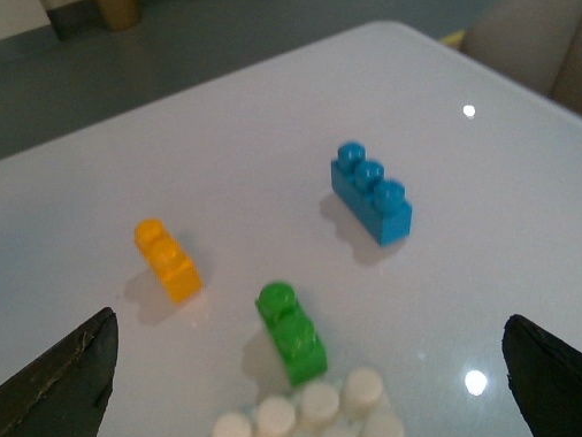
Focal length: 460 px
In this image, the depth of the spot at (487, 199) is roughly 45.0 cm.
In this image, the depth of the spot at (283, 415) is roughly 30.1 cm.
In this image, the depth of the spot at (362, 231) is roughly 44.1 cm.
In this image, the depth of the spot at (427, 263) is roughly 40.5 cm.
